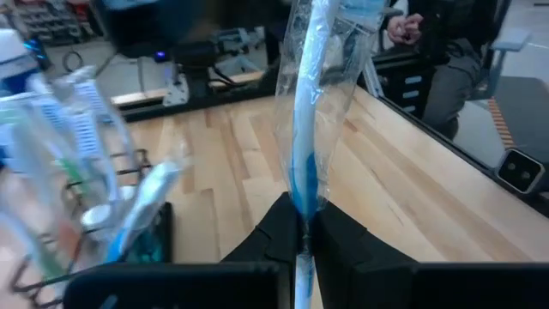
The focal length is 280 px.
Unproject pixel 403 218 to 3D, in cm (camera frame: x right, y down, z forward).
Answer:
(14.5, 7.0, 31.5)

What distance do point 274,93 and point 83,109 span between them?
0.47 meters

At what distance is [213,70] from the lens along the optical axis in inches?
23.96

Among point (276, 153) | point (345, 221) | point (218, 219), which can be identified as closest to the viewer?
point (345, 221)

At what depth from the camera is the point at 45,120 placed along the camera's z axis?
0.619ft

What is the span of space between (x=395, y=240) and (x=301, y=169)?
0.822 ft

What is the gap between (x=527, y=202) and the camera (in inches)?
12.57

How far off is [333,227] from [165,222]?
0.29m

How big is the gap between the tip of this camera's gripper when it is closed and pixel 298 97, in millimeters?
44

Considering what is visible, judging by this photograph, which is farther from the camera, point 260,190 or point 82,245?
point 260,190

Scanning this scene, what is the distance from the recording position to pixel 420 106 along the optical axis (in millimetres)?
762

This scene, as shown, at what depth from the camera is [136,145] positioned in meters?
0.48

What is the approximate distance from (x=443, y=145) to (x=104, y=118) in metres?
0.44

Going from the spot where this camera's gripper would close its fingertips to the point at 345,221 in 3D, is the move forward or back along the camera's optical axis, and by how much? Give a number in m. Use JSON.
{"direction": "back", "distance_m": 0.030}

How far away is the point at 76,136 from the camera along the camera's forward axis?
0.585ft

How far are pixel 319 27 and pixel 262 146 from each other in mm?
373

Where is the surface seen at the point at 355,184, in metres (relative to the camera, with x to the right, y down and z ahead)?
(0.103, 0.037, 0.365)

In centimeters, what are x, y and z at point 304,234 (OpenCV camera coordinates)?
(0.9, 2.5, 9.0)

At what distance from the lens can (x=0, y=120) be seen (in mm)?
157

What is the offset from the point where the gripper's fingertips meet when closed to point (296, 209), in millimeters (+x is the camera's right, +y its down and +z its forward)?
(-4, -2, -20)

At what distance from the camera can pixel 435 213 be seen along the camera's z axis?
31.8 cm

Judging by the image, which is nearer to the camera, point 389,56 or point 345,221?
point 345,221

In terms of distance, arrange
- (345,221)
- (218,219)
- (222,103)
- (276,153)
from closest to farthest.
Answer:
(345,221) → (218,219) → (276,153) → (222,103)

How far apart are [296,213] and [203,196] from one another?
30.2 cm

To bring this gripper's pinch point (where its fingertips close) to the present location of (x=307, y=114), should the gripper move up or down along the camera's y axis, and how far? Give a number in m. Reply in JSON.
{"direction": "up", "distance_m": 0.032}

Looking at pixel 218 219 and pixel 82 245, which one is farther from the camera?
pixel 218 219

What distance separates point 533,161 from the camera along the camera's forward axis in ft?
1.02
